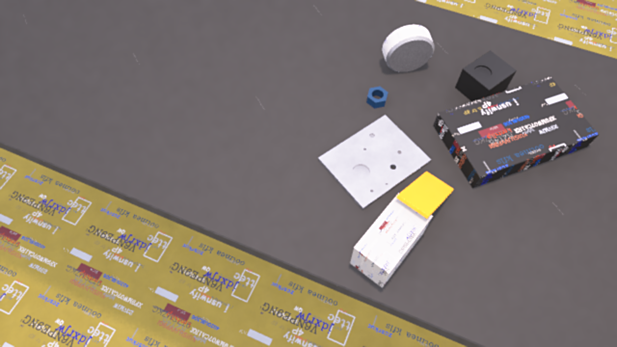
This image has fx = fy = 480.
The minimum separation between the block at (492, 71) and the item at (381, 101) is 12.5 cm.
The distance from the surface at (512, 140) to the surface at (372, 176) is 22.6 cm.
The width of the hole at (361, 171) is 2.8 cm.
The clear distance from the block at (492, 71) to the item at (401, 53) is 6.0 cm.
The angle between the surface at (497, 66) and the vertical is 90 deg.
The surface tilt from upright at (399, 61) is 0 deg.
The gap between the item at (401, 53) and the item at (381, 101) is 4.4 cm.
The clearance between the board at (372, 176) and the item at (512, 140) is 3.9 cm.
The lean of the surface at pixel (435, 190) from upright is 55 deg.
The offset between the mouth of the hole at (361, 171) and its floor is 0.5 cm.
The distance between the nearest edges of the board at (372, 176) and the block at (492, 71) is 14.4 cm.
